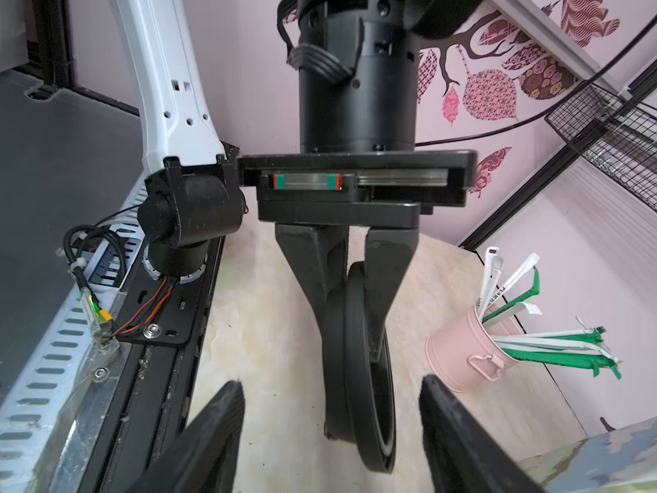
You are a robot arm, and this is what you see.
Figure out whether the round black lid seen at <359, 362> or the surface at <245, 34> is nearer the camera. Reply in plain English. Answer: I'd say the round black lid seen at <359, 362>.
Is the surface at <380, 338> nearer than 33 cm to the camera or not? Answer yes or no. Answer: Yes.
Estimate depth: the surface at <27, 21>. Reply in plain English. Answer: 40.0 cm, roughly.
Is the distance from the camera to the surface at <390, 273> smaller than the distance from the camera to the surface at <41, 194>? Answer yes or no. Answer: Yes.
